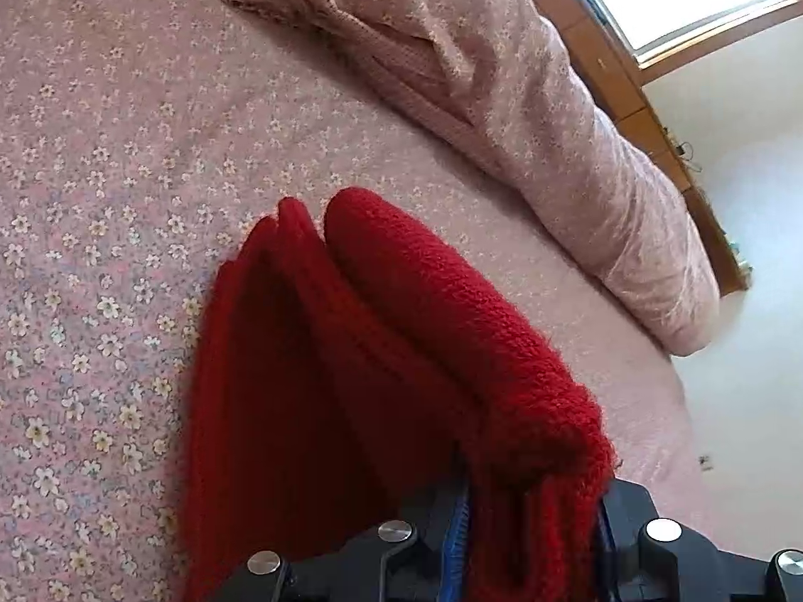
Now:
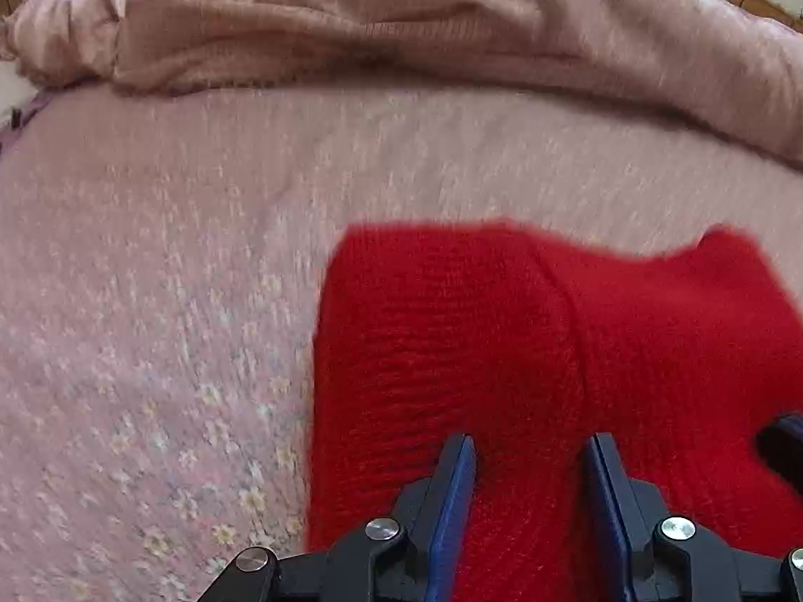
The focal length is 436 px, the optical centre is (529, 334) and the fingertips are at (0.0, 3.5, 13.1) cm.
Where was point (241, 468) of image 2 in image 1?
[125, 385]
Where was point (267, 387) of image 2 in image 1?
[156, 321]
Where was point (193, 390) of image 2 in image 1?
[96, 300]
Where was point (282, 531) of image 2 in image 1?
[150, 450]
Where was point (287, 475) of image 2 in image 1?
[161, 402]
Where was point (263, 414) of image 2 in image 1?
[149, 344]
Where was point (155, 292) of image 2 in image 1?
[78, 180]
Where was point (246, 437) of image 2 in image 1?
[134, 360]
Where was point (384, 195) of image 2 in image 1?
[279, 183]
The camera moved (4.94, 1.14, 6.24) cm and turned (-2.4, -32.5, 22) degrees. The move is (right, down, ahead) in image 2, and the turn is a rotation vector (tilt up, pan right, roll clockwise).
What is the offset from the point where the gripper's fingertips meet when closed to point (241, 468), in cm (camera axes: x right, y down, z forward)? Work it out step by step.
Match in image 1: (125, 385)
Lens distortion: too large to triangulate
Depth ≈ 13.6 cm
Right of the camera ≈ -11.2 cm
Down from the camera ≈ 5.2 cm
Offset = (right, down, depth) - fingertips = (-11.2, 5.2, 13.6) - (0.0, 3.5, 13.1) = (-11.2, 1.7, 0.5) cm
Between the fingers? no
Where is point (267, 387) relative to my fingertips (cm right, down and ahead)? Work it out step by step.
Match in image 1: (156, 321)
Lens distortion: too large to triangulate
Depth ≈ 15.9 cm
Right of the camera ≈ -11.0 cm
Down from the camera ≈ 2.2 cm
Offset = (right, down, depth) - fingertips = (-11.0, 2.2, 15.9) - (0.0, 3.5, 13.1) = (-11.0, -1.3, 2.8) cm
Between the fingers? no
